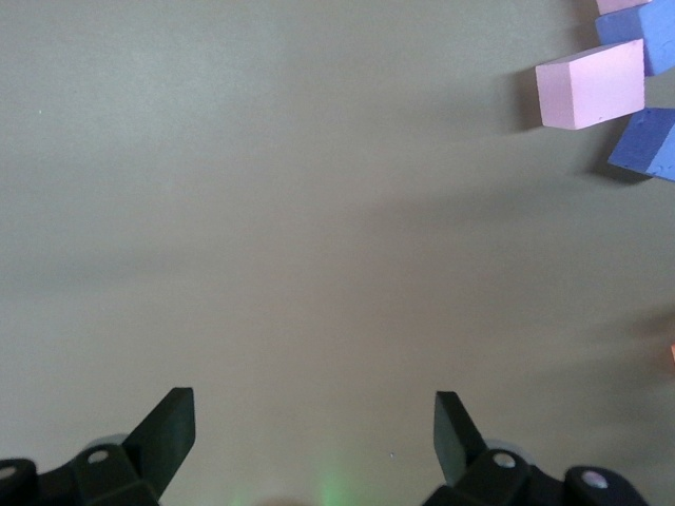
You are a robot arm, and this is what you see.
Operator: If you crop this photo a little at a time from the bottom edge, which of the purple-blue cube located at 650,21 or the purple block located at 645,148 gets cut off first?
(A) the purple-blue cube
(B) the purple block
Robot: B
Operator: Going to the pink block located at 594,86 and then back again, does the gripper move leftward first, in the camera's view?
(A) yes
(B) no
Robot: B
